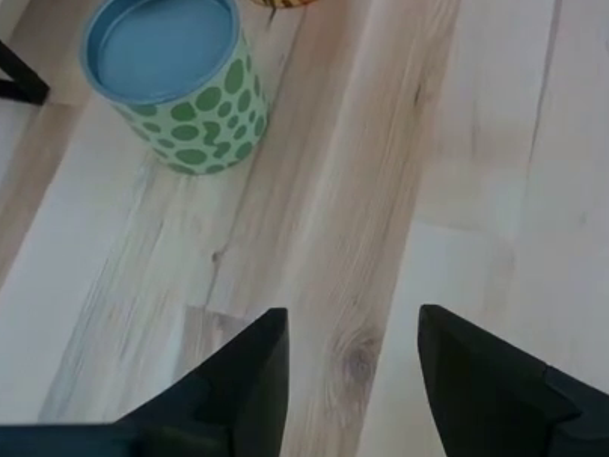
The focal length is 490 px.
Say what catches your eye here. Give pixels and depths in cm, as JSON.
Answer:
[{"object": "green-dotted can", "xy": [180, 71], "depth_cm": 19.0}]

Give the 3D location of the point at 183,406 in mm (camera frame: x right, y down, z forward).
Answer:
(-16, 23, 62)

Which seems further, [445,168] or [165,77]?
[445,168]

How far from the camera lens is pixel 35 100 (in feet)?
0.850

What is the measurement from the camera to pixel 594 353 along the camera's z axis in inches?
7.17

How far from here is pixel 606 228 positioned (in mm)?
198

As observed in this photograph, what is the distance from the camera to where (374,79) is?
23.8cm

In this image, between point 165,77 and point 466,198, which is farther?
point 466,198

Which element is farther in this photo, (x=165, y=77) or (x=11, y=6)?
(x=11, y=6)

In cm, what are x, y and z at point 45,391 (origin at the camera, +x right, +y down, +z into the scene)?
(-11.1, 7.0, 20.7)

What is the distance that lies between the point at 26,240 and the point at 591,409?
24.4 cm

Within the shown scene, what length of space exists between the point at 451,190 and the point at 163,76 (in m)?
0.128

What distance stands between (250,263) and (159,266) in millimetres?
43

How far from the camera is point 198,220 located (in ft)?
0.738

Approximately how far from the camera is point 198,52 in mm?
192

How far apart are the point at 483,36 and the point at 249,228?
5.76 inches

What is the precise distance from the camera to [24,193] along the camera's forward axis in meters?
0.244

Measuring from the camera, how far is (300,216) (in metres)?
0.219
